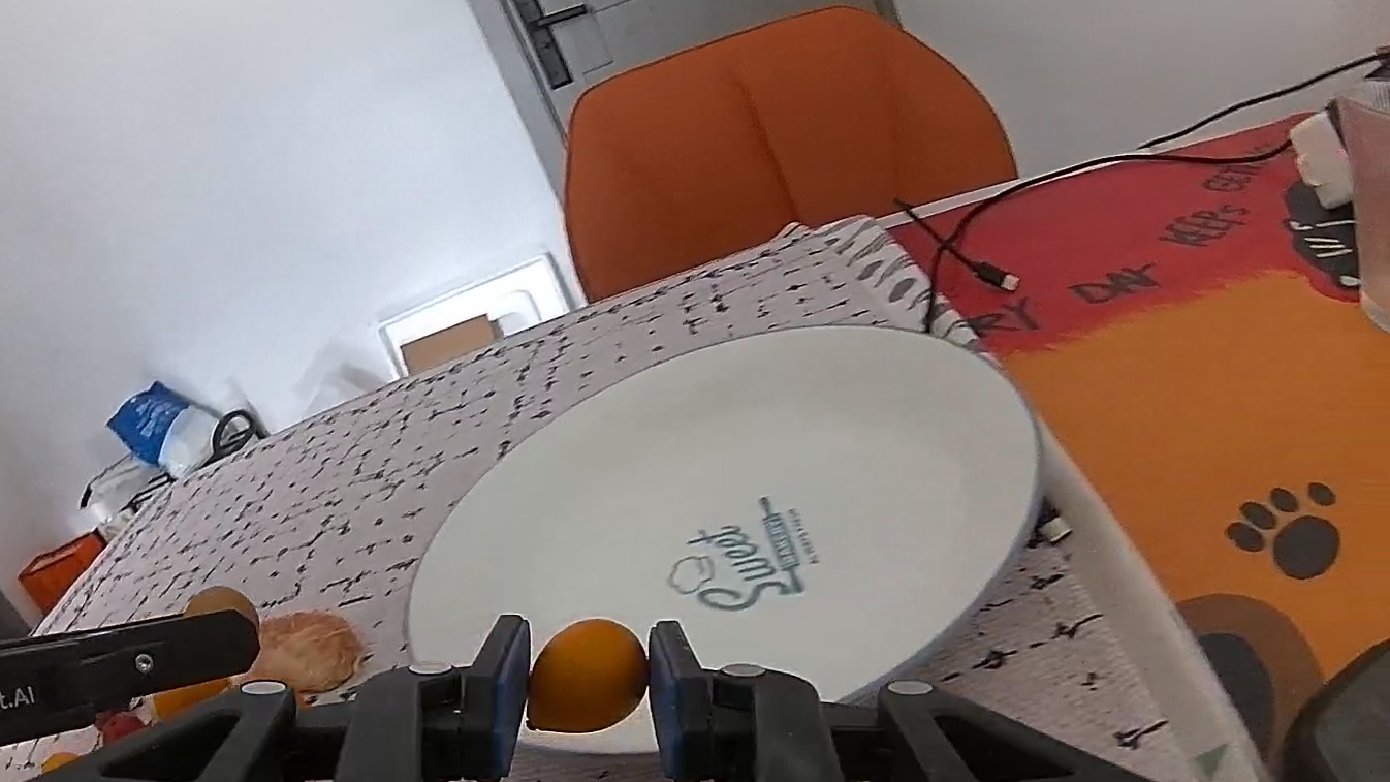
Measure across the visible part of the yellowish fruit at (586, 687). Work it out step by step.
Real size ≈ 1.8 cm
Opposite edges: (584, 731), (591, 620)
Size in pixels = √((591 - 584)² + (731 - 620)²) = 111 px
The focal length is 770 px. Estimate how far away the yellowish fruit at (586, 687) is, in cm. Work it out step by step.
Depth = focal length · real size / size in pixels = 770 · 1.8 / 111 = 12.5 cm
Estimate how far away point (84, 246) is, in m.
1.773
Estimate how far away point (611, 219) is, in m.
0.726
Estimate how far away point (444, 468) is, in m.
0.414
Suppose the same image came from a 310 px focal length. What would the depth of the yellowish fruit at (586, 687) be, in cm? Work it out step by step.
Depth = focal length · real size / size in pixels = 310 · 1.8 / 111 = 5.0 cm
